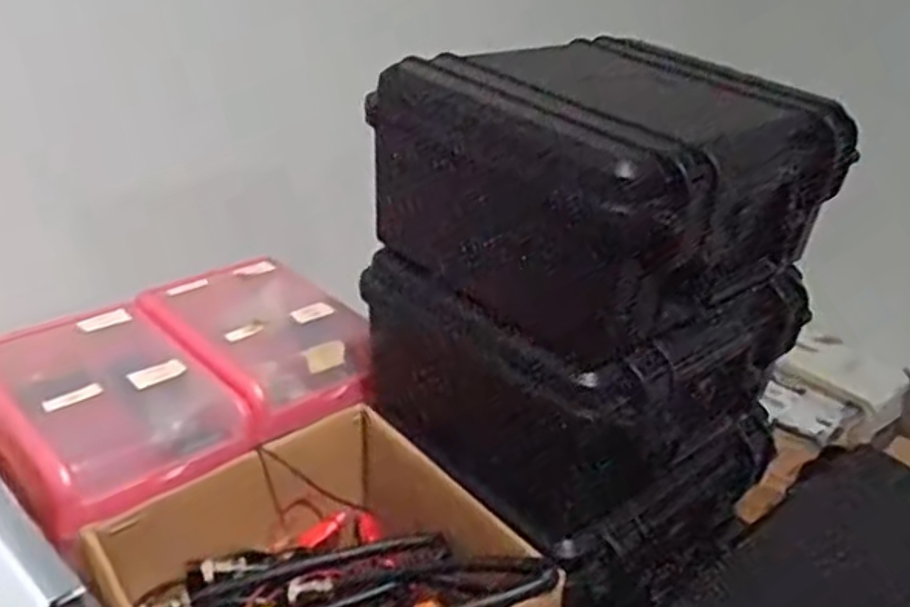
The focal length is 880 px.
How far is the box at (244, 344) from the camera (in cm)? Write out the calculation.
Opposite edges: (137, 298), (364, 396)
Physical span: about 19.5 cm
Apparent span = sqrt((364 - 137)^2 + (396 - 298)^2) = 247 px
Depth = focal length * physical span / apparent span = 880 * 19.5 / 247 = 69.5 cm
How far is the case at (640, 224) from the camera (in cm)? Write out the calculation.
Opposite edges: (374, 156), (858, 153)
Physical span: about 31.9 cm
Apparent span = sqrt((858 - 374)^2 + (156 - 153)^2) = 484 px
Depth = focal length * physical span / apparent span = 880 * 31.9 / 484 = 58.0 cm
